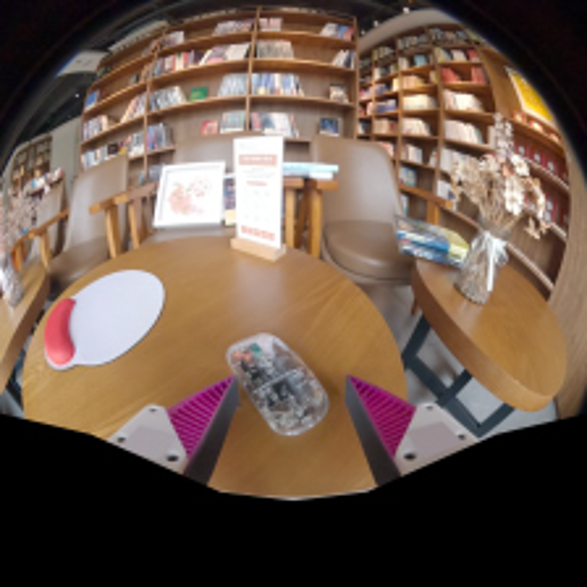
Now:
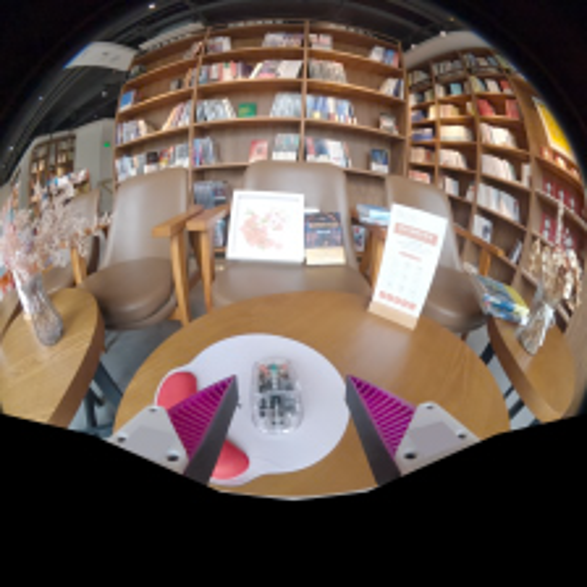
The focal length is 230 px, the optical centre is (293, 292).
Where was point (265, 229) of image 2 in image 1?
[190, 197]
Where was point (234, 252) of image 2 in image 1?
[161, 221]
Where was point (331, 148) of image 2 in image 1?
[276, 120]
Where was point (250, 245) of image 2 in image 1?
[175, 212]
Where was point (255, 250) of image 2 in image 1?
[179, 216]
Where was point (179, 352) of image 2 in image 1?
[76, 289]
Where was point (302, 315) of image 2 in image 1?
[168, 255]
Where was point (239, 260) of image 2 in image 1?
[165, 227]
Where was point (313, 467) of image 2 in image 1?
[106, 365]
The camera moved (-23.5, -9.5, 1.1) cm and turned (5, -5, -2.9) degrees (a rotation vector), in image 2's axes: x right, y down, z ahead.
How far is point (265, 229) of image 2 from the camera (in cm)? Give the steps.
In image 1: (190, 197)
Lens distortion: too large to triangulate
Estimated depth ≈ 88.9 cm
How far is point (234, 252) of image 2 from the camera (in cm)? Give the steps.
In image 1: (161, 221)
Lens distortion: too large to triangulate
Estimated depth ≈ 87.1 cm
